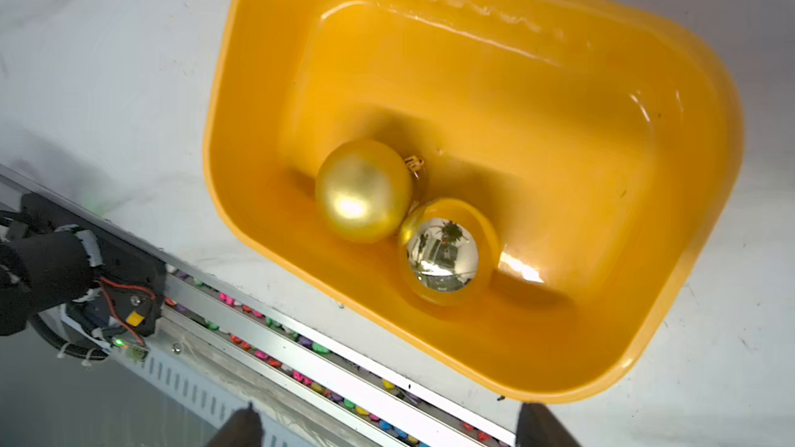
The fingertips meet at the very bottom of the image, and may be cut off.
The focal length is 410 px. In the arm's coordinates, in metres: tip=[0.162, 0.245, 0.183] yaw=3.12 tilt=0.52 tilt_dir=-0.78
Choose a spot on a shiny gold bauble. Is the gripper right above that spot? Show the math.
Shiny gold bauble: pixel (442, 252)
Where the gripper would land: (488, 265)
Gap right in the image ≈ -0.024 m
Gap up in the image ≈ 0.005 m
Image right, in the arm's axes = (cos(yaw), sin(yaw)) = (cos(3.12), sin(3.12)) = (-1.000, 0.022)
Image up, in the arm's axes = (-sin(yaw), cos(yaw)) = (-0.022, -1.000)
Move = gap right × image right + gap up × image up = -0.024 × (-1.000, 0.022) + 0.005 × (-0.022, -1.000) = (0.024, -0.006) m
Goal = tip + move = (0.162, 0.245) + (0.024, -0.006) = (0.186, 0.239) m
Distance to move = √(0.024² + (-0.006)²) = 0.025 m
Lined up (within 0.02 m)? 0.025 ≥ 0.02, so no
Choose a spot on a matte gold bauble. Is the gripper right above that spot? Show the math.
Matte gold bauble: pixel (362, 189)
Where the gripper would land: (488, 265)
Gap right in the image ≈ -0.072 m
Gap up in the image ≈ 0.037 m
Image right, in the arm's axes = (cos(yaw), sin(yaw)) = (cos(3.12), sin(3.12)) = (-1.000, 0.022)
Image up, in the arm's axes = (-sin(yaw), cos(yaw)) = (-0.022, -1.000)
Move = gap right × image right + gap up × image up = -0.072 × (-1.000, 0.022) + 0.037 × (-0.022, -1.000) = (0.071, -0.039) m
Goal = tip + move = (0.162, 0.245) + (0.071, -0.039) = (0.233, 0.206) m
Distance to move = √(0.071² + (-0.039)²) = 0.081 m
Lined up (within 0.02 m)? 0.081 ≥ 0.02, so no
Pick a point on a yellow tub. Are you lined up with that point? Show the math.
Yellow tub: pixel (694, 46)
Where the gripper would land: (488, 265)
Gap right in the image ≈ 0.079 m
Gap up in the image ≈ 0.096 m
Image right, in the arm's axes = (cos(yaw), sin(yaw)) = (cos(3.12), sin(3.12)) = (-1.000, 0.022)
Image up, in the arm's axes = (-sin(yaw), cos(yaw)) = (-0.022, -1.000)
Move = gap right × image right + gap up × image up = 0.079 × (-1.000, 0.022) + 0.096 × (-0.022, -1.000) = (-0.081, -0.094) m
Goal = tip + move = (0.162, 0.245) + (-0.081, -0.094) = (0.081, 0.151) m
Distance to move = √((-0.081)² + (-0.094)²) = 0.124 m
Lined up (within 0.02 m)? 0.124 ≥ 0.02, so no
